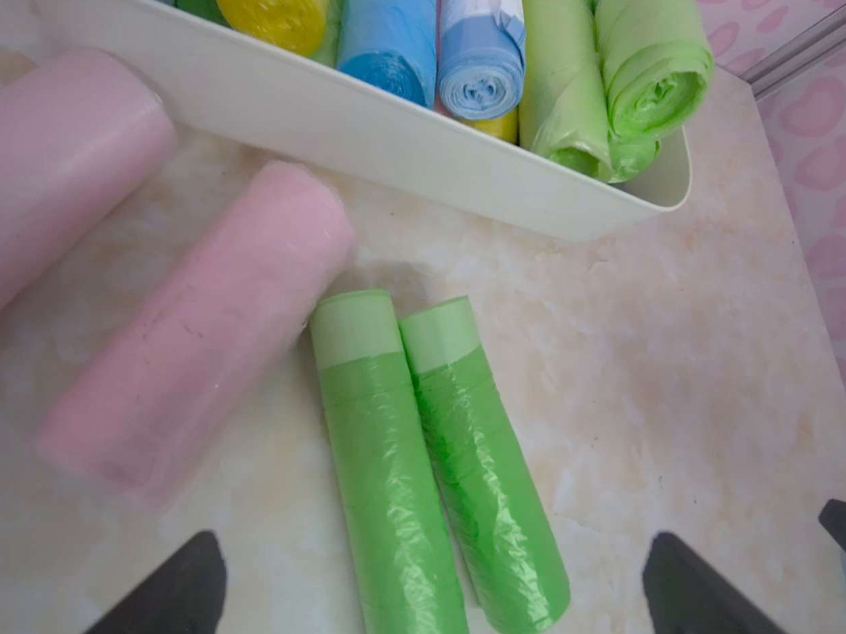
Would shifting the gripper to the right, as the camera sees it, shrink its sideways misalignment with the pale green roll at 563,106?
yes
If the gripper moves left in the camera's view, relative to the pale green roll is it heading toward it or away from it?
away from it
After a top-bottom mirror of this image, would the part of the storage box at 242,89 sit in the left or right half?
left
